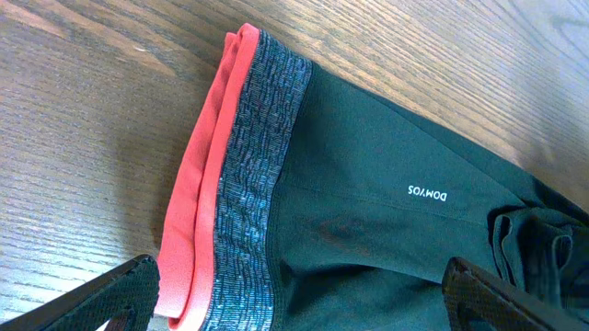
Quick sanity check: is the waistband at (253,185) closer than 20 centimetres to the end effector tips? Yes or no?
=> Yes
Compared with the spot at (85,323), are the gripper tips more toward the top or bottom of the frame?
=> Top
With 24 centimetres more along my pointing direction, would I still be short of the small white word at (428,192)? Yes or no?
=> No
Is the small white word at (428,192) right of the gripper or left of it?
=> Right
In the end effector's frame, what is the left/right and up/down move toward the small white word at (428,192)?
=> Right 11.1 centimetres and down 5.8 centimetres
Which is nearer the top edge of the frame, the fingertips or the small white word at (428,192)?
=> The small white word at (428,192)
